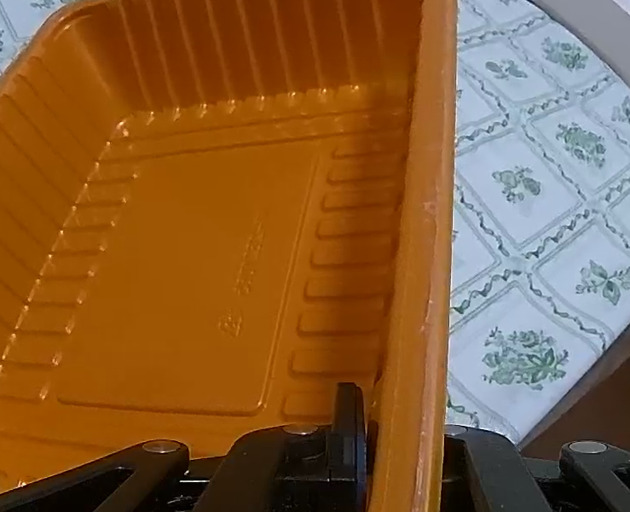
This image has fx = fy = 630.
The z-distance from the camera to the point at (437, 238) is 130mm.
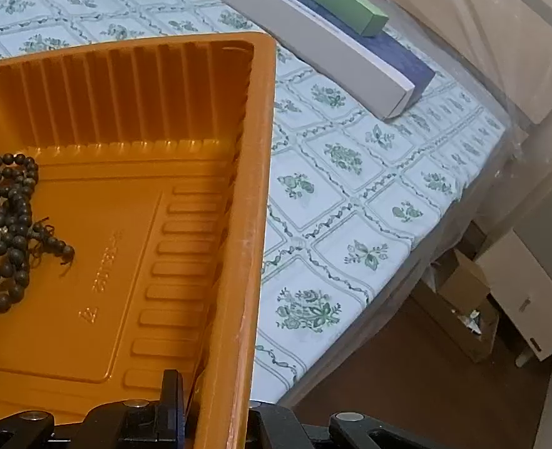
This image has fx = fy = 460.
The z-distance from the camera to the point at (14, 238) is 218mm.
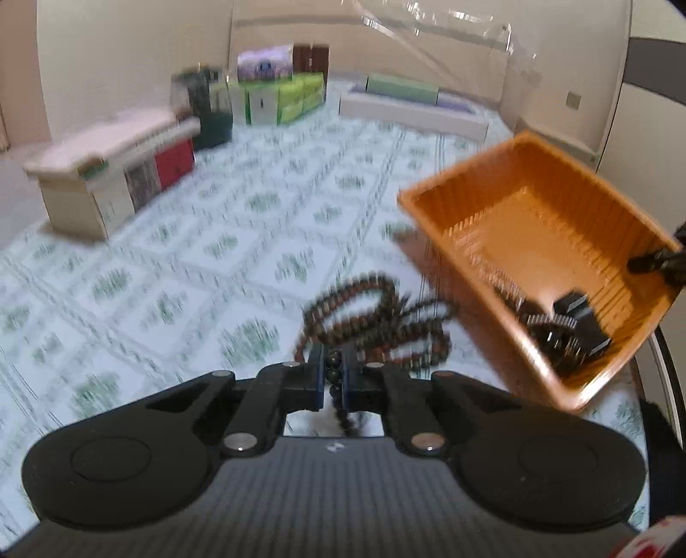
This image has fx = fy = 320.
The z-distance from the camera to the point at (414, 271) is 309mm.
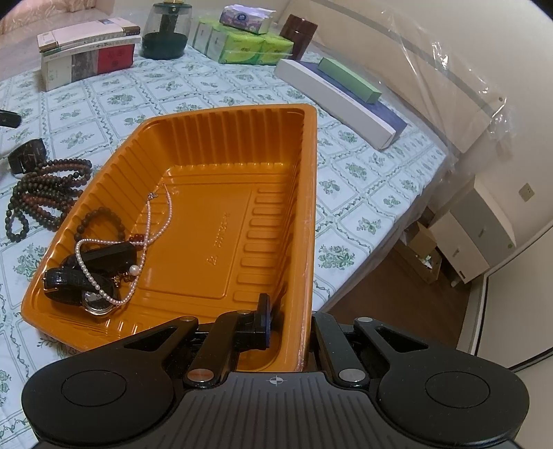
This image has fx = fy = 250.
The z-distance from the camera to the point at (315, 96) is 572mm.
